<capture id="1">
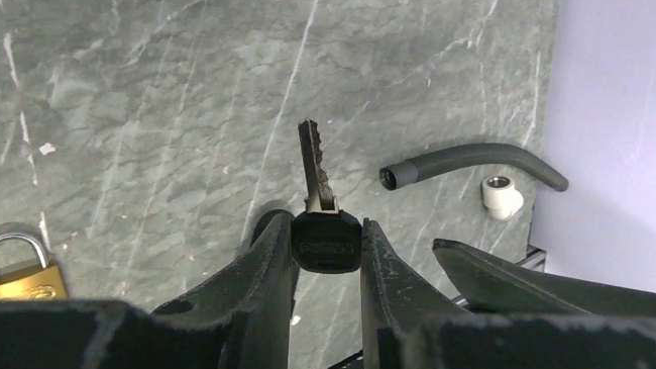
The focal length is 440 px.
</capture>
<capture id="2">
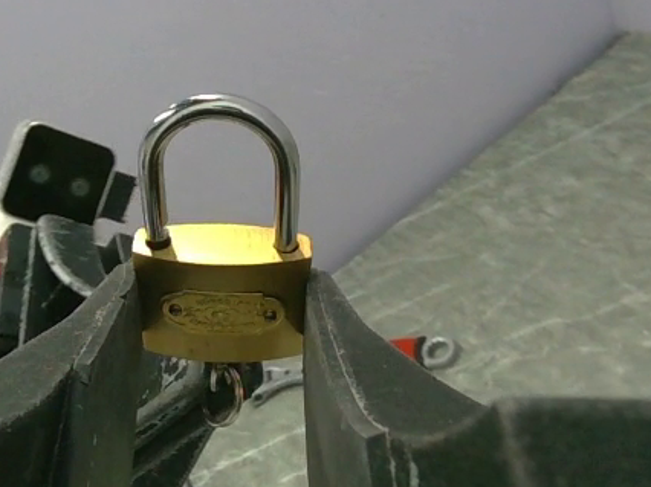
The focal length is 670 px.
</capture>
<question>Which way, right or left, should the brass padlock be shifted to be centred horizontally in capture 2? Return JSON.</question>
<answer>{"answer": "right"}</answer>
